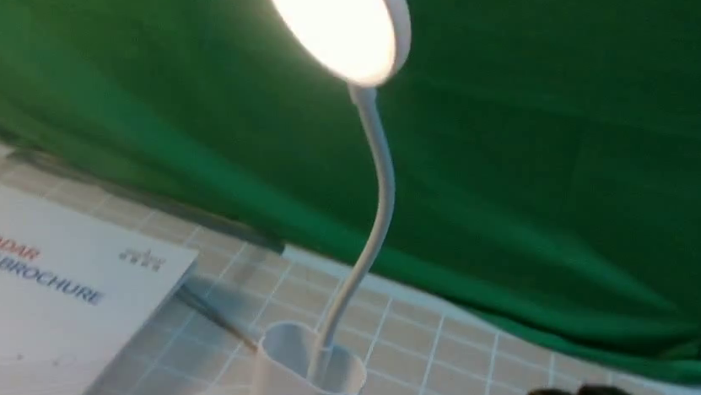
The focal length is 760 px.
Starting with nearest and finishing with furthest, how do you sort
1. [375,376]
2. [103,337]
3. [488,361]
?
[103,337] → [375,376] → [488,361]

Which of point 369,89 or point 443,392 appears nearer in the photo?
point 369,89

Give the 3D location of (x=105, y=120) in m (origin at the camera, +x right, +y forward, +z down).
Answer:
(-0.227, 0.701, -0.072)

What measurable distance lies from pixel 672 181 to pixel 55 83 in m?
0.536

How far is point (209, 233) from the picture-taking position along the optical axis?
0.690 metres

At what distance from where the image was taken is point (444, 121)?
634 mm

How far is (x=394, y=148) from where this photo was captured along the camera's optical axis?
653 mm

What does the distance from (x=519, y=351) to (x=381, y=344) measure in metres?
0.119

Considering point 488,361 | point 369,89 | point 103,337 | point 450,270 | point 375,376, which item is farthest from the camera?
point 450,270

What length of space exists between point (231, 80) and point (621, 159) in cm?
32.2

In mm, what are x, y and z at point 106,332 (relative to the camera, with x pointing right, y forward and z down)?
(-163, 497, 90)

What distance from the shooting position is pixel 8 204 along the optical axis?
579 mm

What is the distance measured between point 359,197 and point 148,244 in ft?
0.633

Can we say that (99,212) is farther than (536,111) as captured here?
Yes

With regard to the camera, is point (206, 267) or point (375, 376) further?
point (206, 267)

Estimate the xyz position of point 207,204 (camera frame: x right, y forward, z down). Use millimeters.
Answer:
(-132, 702, 6)

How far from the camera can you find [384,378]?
57.8 cm

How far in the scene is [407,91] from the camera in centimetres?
63.2

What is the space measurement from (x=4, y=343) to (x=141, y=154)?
268 millimetres

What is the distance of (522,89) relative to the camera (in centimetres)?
60.8

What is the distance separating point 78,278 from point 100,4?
265mm

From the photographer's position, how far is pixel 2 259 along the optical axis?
529 mm

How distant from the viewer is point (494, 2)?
23.23 inches
